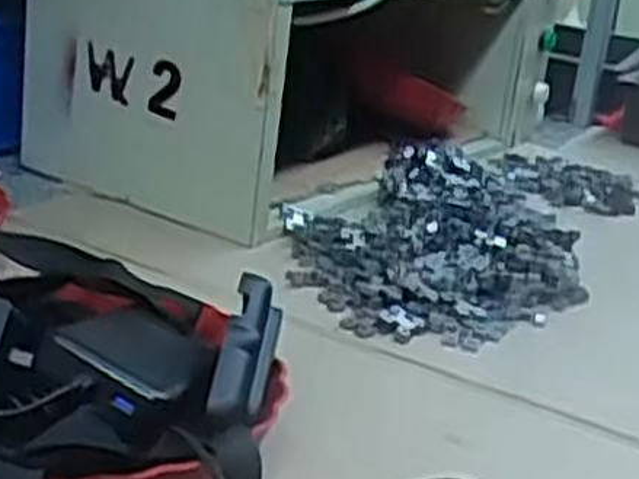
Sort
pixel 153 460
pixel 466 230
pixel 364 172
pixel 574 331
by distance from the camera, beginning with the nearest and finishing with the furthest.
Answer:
pixel 153 460
pixel 574 331
pixel 466 230
pixel 364 172

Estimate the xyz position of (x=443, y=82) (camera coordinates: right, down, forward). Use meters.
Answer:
(0.152, -0.193, 1.340)

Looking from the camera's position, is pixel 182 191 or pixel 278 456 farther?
pixel 182 191

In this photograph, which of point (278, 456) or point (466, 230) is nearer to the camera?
point (278, 456)

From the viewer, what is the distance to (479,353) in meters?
0.827

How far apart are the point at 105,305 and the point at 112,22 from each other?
0.430 metres

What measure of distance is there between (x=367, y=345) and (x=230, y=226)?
0.285 meters

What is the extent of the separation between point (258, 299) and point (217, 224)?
427mm

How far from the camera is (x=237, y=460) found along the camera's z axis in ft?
1.770

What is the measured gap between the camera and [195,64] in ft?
3.236

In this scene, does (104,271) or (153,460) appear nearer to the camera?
(153,460)

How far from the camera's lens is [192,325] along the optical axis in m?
0.684

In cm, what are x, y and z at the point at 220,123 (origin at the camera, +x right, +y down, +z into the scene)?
(-9.2, -10.8, 100.7)

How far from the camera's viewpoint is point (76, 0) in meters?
1.032

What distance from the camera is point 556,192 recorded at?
4.056 feet

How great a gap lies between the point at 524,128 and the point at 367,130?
36.0 centimetres

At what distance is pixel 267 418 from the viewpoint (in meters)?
0.595

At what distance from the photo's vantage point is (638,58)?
1834mm

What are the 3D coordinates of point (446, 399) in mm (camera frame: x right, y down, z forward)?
(84, 107, 735)

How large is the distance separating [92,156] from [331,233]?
273 millimetres

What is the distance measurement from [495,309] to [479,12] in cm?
57.1

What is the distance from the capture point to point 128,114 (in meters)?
1.064

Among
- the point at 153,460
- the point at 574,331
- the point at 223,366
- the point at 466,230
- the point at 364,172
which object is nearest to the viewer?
the point at 153,460
